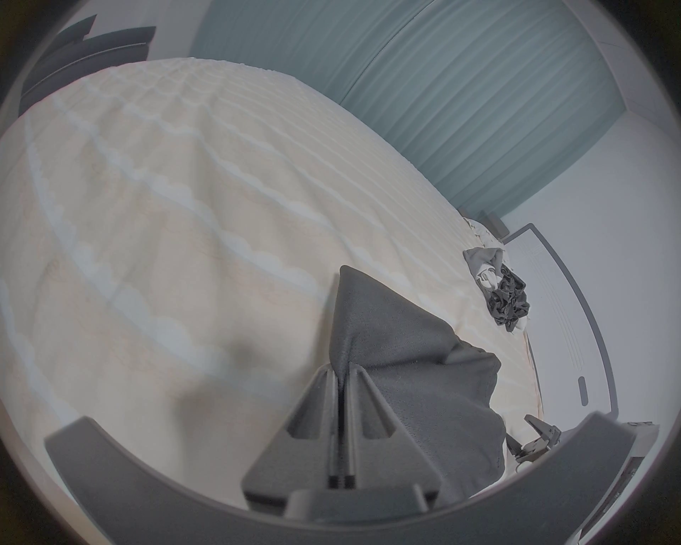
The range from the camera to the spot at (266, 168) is 180 millimeters.
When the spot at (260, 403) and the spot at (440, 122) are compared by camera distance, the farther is the spot at (440, 122).
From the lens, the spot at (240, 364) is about 89 millimeters away.
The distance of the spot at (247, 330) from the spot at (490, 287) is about 634 millimeters.
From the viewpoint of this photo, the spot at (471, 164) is 1143 millimeters away.
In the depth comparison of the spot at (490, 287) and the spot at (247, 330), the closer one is the spot at (247, 330).
